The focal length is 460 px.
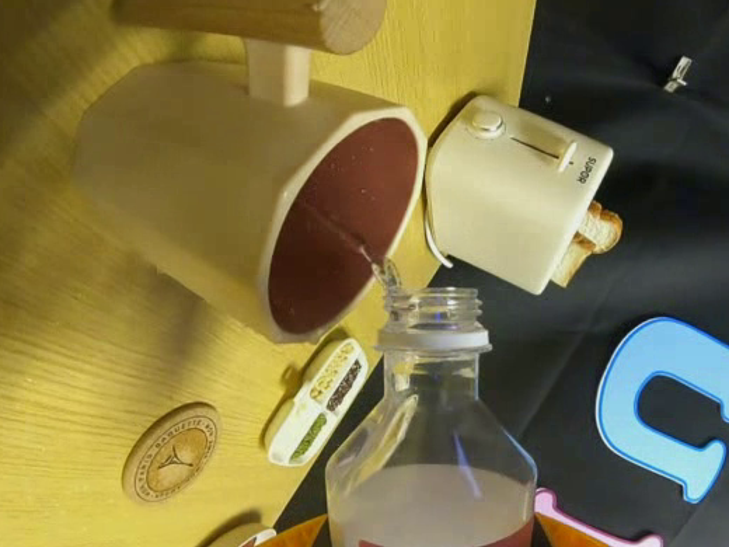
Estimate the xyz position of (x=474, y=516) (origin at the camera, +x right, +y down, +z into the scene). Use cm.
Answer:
(2.4, 6.6, 9.2)

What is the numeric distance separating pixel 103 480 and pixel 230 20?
262 mm

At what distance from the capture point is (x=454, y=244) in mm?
559

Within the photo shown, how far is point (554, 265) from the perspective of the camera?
458mm

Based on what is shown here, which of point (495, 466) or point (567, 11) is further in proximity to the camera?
point (567, 11)

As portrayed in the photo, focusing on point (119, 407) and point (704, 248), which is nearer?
point (119, 407)

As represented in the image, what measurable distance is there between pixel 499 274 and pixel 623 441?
16.17 inches

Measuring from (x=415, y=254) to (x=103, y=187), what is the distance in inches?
18.71

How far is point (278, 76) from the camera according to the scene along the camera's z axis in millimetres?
102

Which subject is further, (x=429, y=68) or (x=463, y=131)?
(x=463, y=131)

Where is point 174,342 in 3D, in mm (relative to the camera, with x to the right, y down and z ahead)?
(-111, 42, 248)

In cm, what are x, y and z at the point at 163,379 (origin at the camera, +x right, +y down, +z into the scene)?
(-12.0, 6.6, 24.5)

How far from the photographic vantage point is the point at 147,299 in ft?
0.72

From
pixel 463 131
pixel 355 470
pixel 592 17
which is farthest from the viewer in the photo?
pixel 592 17

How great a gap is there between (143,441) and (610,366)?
2.332 feet

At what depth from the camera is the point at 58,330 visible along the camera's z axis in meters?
0.17

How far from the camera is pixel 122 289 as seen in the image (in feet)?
0.66

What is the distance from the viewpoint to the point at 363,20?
0.270 feet

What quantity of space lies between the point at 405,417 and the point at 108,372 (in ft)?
0.56

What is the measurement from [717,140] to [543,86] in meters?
0.46

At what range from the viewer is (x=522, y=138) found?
1.398 ft

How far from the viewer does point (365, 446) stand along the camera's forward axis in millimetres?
111

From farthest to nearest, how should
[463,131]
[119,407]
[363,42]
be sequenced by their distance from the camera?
[463,131], [119,407], [363,42]
